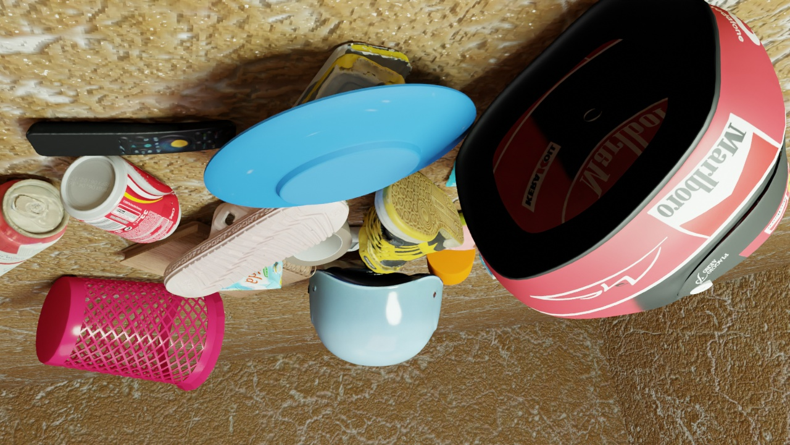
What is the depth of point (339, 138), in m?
0.452
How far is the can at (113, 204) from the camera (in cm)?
52.2
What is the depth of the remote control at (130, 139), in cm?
45.7
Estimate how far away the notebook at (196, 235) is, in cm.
79.6
